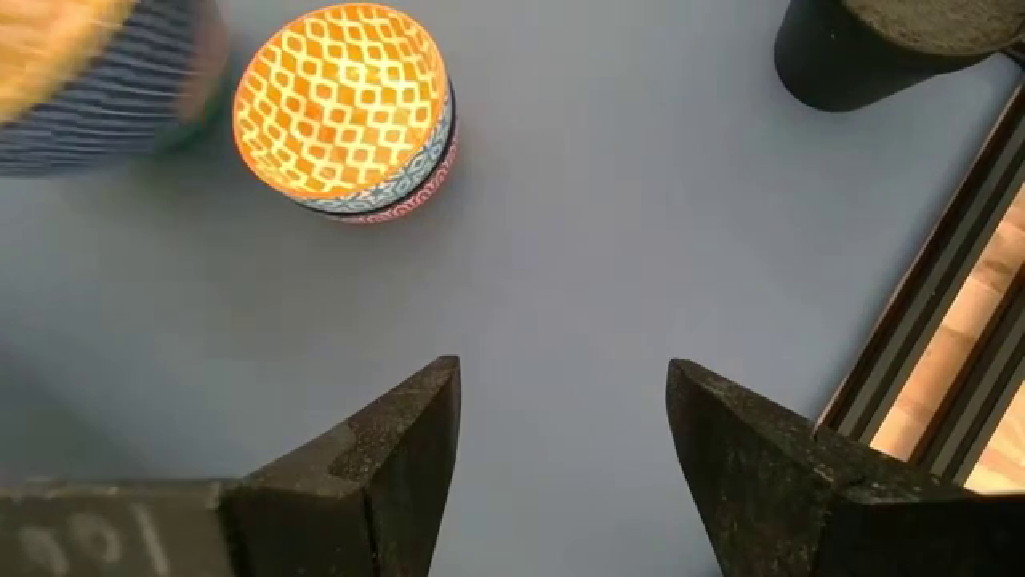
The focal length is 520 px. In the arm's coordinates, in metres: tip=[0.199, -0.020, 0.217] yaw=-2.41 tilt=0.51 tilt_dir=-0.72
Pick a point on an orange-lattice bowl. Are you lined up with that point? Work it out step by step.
Orange-lattice bowl: pixel (343, 98)
Spot straight below the gripper: (559, 372)
Offset right in the picture ≈ -0.110 m
Offset up in the picture ≈ 0.139 m
Picture right, in the arm's axes = (cos(yaw), sin(yaw)) = (cos(-2.41), sin(-2.41)) = (-0.744, -0.668)
Picture up, in the arm's axes = (-sin(yaw), cos(yaw)) = (0.668, -0.744)
Move = offset right × picture right + offset up × picture up = -0.110 × (-0.744, -0.668) + 0.139 × (0.668, -0.744) = (0.175, -0.030) m
Target = tip + move = (0.199, -0.020) + (0.175, -0.030) = (0.374, -0.050) m
Length of the move = √(0.175² + (-0.030)²) = 0.178 m
Lined up (within 0.02 m)? 0.178 ≥ 0.02, so no
